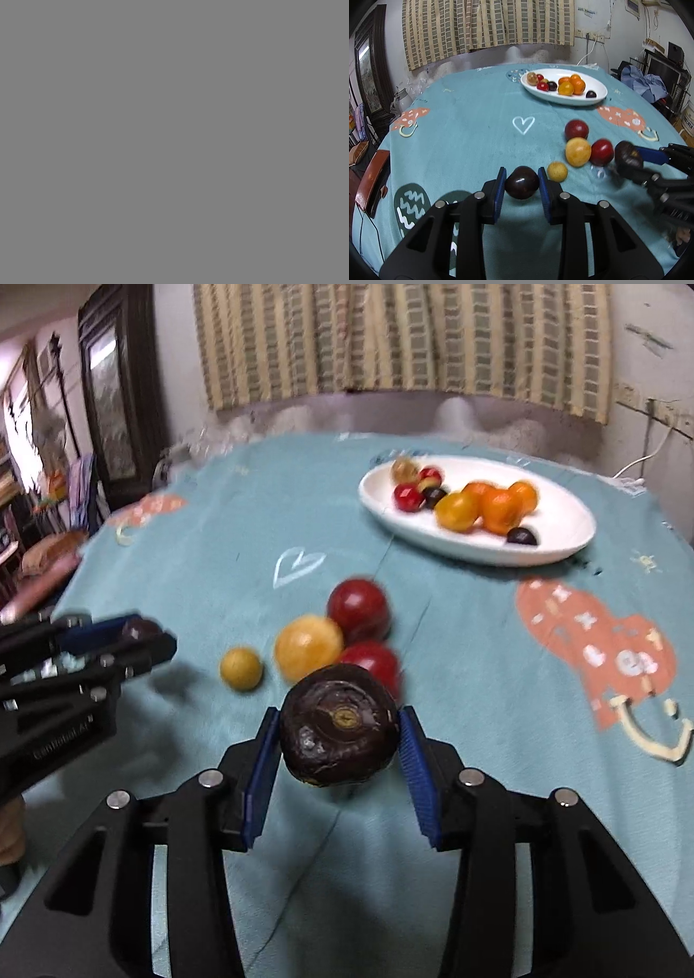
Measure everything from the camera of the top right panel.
Am I right that the small yellow fruit at 557,171 is closer to the camera than the teal patterned cloth at 469,133, or not? Write 1 for yes and 0 for no.
1
Could you estimate how far the dark plum at 522,182 is from the camera in cm?
10.4
From the camera's point of view, is pixel 607,97 or the orange-yellow fruit at 577,152 farther away?
pixel 607,97
am i right that pixel 477,45 is further from camera than pixel 449,180
Write 1 for yes and 0 for no.
1
Please verify whether the lens is less than 16 cm from pixel 473,114. Write 1 for yes and 0 for no.
0
What's the camera's distance to pixel 620,71 in cm?
83.2
Give the depth of pixel 443,150 relative to the camera. Give it in cm.
20.2
